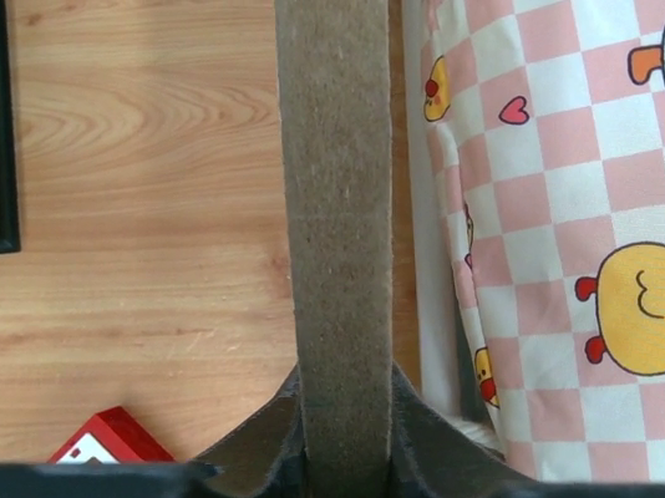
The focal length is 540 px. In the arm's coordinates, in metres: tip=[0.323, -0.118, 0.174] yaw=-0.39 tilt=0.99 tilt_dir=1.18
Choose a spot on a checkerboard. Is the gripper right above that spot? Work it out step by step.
Checkerboard: at (570, 179)
Where the gripper would land: (349, 366)
Gap right in the picture ~ 0.090 m
Gap up in the picture ~ 0.077 m
Picture right, in the arm's axes = (cos(yaw), sin(yaw)) = (cos(-0.39), sin(-0.39)) = (0.925, -0.380)
Picture up, in the arm's axes = (-sin(yaw), cos(yaw)) = (0.380, 0.925)
Move = gap right * picture right + gap up * picture up = 0.090 * (0.925, -0.380) + 0.077 * (0.380, 0.925) = (0.113, 0.037) m
New position = tip + move = (0.323, -0.118) + (0.113, 0.037) = (0.436, -0.081) m
Distance to move = sqrt(0.113**2 + 0.037**2) = 0.119 m
Lined up (within 0.02 m)? 0.119 >= 0.02, so no
